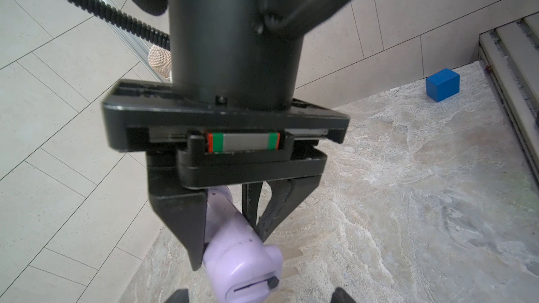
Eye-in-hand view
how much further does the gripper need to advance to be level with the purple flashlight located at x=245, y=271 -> Close to 12 millimeters.
